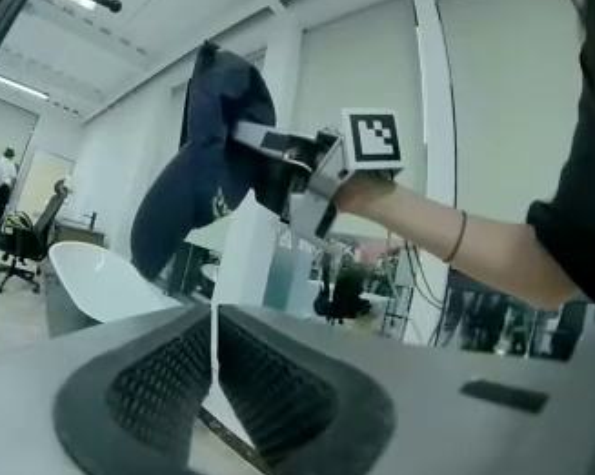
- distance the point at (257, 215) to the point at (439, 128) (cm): 102.3
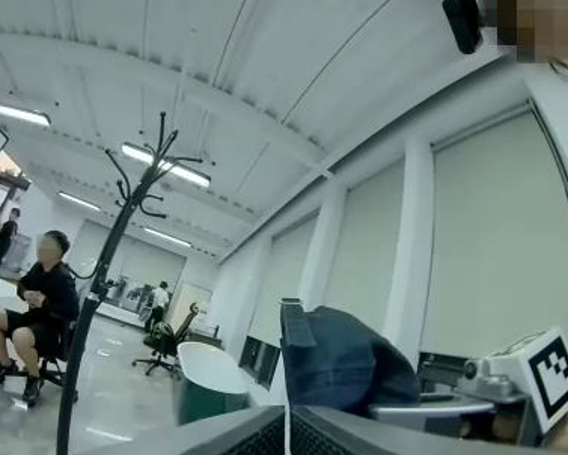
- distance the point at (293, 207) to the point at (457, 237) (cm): 224.9
